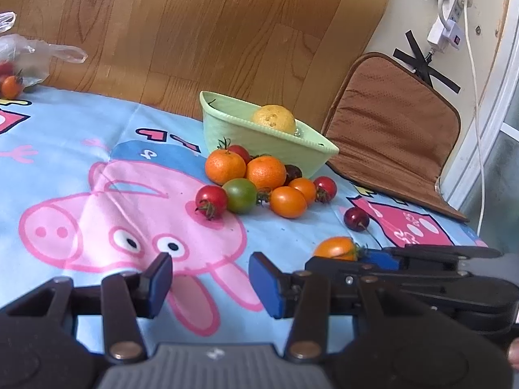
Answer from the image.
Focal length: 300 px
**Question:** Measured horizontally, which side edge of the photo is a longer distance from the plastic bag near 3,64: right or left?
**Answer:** right

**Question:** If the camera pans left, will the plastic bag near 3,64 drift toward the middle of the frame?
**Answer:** yes

